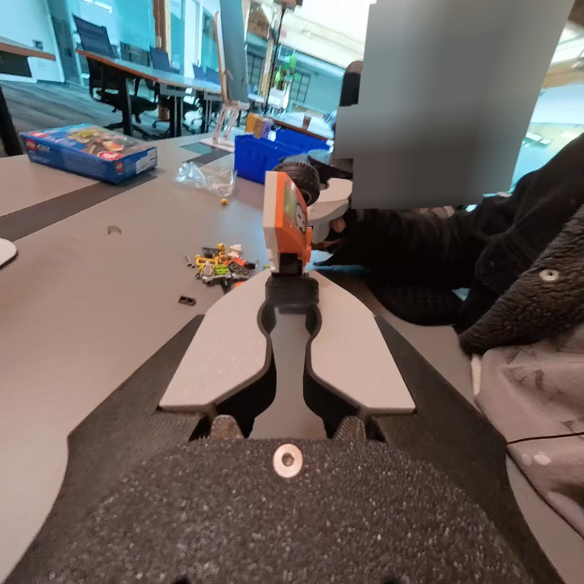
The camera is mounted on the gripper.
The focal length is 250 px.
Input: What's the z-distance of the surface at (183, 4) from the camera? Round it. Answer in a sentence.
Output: The estimated depth of the surface at (183, 4) from the camera is 455 centimeters.
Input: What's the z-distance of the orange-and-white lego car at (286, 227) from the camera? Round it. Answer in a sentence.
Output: The estimated depth of the orange-and-white lego car at (286, 227) from the camera is 7 centimeters.
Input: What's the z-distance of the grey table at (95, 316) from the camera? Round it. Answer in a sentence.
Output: The estimated depth of the grey table at (95, 316) from the camera is 22 centimeters.
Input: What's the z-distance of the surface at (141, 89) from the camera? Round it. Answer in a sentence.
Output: The estimated depth of the surface at (141, 89) from the camera is 325 centimeters.
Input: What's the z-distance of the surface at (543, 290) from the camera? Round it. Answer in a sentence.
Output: The estimated depth of the surface at (543, 290) from the camera is 23 centimeters.
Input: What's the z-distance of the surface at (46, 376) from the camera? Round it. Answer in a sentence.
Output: The estimated depth of the surface at (46, 376) from the camera is 17 centimeters.
